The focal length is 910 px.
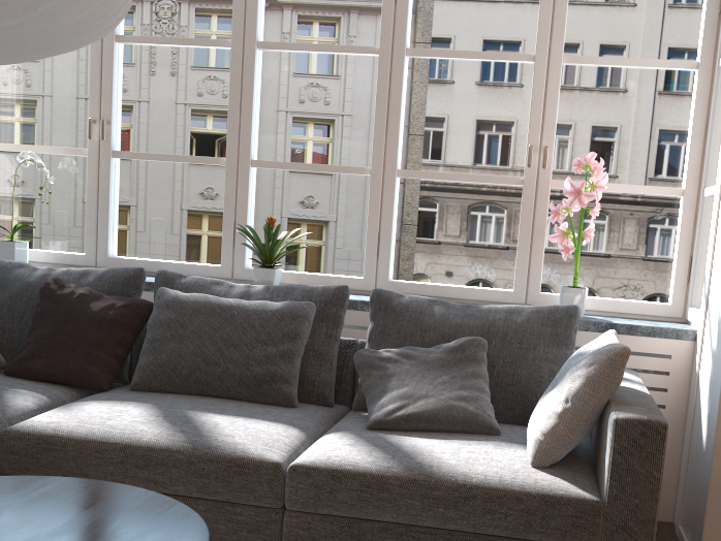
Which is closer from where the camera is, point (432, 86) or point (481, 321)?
point (481, 321)

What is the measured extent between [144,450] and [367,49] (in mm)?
2172

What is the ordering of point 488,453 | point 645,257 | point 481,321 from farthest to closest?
point 645,257 → point 481,321 → point 488,453

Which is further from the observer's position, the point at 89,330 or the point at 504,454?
the point at 89,330

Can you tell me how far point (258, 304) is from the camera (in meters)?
3.58

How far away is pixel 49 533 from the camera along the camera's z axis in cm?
185

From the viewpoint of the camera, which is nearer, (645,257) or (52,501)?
(52,501)

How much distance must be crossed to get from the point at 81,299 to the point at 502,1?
57.5 m

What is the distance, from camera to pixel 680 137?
53875mm

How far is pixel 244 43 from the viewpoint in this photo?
14.1 ft

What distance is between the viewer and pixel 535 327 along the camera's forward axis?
344 centimetres

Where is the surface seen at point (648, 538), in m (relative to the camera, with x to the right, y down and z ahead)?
(0.82, 0.77, 2.53)

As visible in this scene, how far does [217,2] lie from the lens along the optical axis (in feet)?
203

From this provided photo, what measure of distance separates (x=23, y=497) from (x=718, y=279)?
2445 millimetres

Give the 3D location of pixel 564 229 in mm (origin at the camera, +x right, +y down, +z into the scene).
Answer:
(889, -177, 3976)

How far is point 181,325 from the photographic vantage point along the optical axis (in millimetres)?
3548

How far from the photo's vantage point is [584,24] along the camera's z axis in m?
56.0

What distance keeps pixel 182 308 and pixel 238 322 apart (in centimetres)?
24

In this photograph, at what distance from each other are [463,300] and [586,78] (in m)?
54.9

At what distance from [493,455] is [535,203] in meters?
1.54

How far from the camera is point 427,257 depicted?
196ft

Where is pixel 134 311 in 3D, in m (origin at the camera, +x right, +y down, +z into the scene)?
(-0.89, 0.16, 3.66)

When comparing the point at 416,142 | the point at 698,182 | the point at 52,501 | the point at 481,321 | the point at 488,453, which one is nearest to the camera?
the point at 52,501
